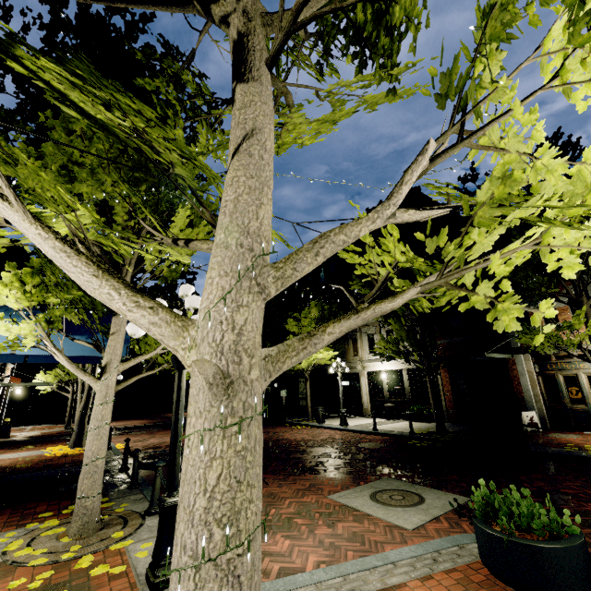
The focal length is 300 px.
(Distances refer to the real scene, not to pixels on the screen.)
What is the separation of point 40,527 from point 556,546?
7.36 meters

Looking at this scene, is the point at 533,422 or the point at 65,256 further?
the point at 533,422

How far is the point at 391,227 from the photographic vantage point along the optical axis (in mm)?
3041

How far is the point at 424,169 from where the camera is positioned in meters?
1.47

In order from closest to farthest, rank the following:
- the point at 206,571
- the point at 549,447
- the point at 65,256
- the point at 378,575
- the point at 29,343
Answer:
the point at 206,571
the point at 65,256
the point at 378,575
the point at 29,343
the point at 549,447

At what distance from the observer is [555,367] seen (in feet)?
41.8

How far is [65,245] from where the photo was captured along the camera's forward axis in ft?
3.97

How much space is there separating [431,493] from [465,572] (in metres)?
3.03

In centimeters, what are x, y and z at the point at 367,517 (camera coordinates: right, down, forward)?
(128, 396, 527)

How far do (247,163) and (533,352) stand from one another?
16341mm

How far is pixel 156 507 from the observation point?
5.44 metres

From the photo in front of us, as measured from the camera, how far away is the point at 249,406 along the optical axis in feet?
3.83

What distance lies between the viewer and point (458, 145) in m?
1.49

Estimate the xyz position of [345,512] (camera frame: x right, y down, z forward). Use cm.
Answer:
(94, 404, 549)

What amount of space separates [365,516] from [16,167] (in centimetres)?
842

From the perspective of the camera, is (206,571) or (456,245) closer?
(206,571)

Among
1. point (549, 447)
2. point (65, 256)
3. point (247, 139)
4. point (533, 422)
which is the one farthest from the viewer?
point (533, 422)

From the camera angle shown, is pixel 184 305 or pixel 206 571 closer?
pixel 206 571

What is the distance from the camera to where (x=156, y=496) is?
5492 mm

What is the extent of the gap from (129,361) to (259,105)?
5658 millimetres

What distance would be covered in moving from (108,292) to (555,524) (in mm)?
4613

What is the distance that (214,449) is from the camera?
1079 mm

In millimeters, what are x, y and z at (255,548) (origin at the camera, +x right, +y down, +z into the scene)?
(-144, 906, 1056)
